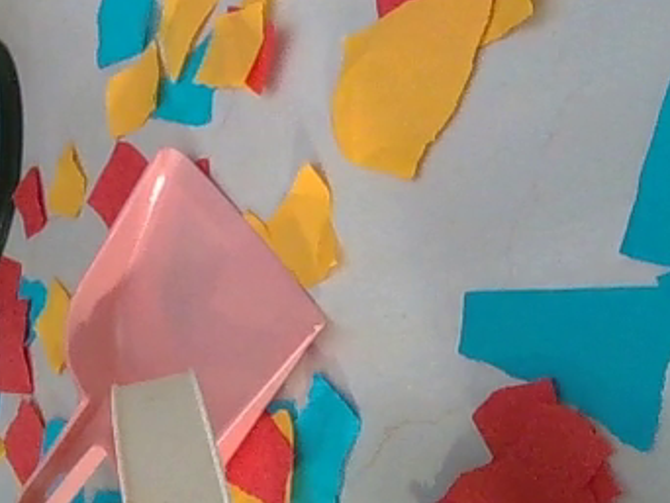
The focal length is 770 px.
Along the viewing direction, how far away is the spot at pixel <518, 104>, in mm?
264 mm.
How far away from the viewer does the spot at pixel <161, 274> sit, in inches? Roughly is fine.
16 in.
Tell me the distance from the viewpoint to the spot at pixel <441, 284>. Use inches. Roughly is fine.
11 in.
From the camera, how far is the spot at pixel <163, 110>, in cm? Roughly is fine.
41 cm.
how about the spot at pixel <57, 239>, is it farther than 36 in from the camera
No.
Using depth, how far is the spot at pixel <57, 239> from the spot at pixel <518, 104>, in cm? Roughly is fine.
33 cm.
